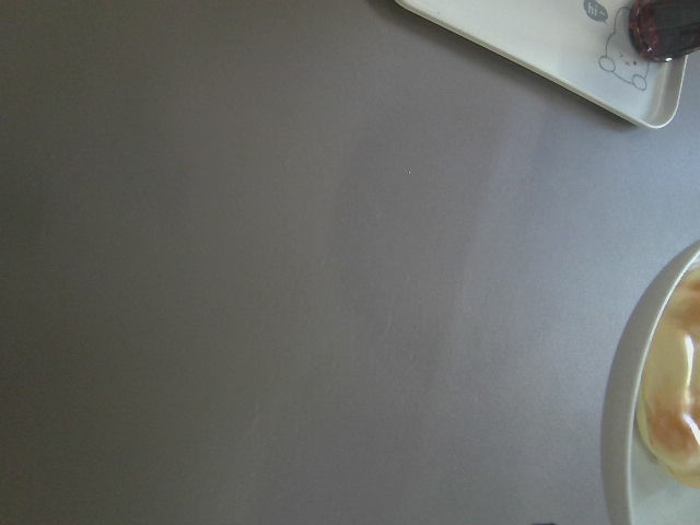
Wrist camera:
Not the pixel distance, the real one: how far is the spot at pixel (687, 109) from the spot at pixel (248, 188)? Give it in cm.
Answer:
42.6 cm
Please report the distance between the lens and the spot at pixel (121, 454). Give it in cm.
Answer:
29.3 cm
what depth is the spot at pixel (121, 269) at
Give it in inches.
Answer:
11.4 in
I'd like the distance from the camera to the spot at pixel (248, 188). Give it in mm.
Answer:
318 mm
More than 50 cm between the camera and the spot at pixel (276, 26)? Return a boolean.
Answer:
False
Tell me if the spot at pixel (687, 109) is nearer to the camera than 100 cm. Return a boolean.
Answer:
True
